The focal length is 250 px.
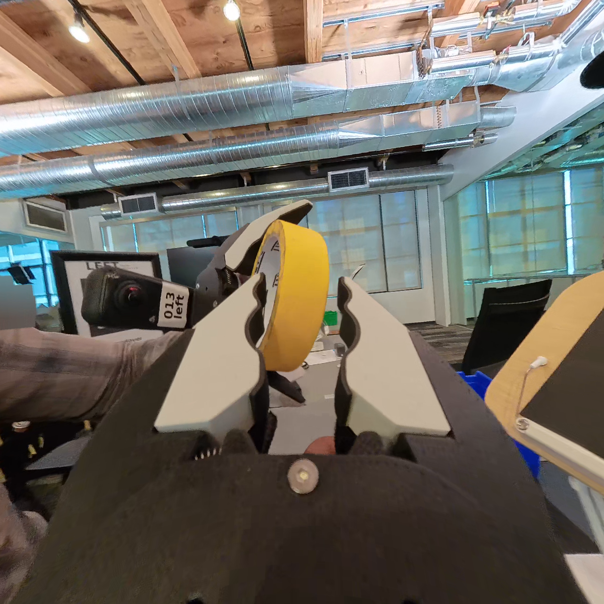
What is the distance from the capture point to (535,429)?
0.24m

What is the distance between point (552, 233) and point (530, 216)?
1.669 feet

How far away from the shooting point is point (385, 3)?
2.23 metres

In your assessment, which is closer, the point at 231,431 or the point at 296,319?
the point at 231,431

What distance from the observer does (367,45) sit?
2599 mm

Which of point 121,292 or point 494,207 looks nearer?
point 121,292

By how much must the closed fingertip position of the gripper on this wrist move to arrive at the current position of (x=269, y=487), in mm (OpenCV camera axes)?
(-7, 50, -105)

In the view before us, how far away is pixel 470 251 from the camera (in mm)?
4893

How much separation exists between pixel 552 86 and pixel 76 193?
23.551ft

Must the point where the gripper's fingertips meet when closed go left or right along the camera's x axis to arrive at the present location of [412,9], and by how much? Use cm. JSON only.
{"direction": "right", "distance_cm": 98.3}

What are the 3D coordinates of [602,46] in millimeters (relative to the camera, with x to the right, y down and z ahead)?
(2324, -1974, 1957)

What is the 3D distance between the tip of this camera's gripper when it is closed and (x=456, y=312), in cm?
559.1

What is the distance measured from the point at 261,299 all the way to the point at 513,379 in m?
0.35

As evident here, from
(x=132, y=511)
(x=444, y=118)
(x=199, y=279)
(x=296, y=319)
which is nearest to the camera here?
(x=132, y=511)

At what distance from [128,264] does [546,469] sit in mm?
1014

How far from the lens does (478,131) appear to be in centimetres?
344.1

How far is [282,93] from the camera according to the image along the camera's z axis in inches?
92.38

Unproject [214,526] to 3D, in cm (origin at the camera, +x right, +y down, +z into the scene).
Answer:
(-1.5, 3.8, 4.3)

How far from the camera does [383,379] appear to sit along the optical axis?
0.07 metres

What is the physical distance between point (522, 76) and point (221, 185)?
4.33 meters

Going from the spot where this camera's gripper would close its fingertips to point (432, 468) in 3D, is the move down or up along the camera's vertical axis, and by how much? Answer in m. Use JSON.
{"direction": "down", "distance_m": 0.051}

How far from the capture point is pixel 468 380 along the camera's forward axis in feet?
1.92

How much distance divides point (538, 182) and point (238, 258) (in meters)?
6.75

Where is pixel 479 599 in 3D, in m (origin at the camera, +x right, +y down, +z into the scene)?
(0.026, 0.043, 0.037)

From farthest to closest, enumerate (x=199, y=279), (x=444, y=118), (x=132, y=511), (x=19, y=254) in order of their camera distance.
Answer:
(x=19, y=254) > (x=444, y=118) > (x=199, y=279) > (x=132, y=511)

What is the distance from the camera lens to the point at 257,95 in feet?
7.70

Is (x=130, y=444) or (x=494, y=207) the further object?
(x=494, y=207)
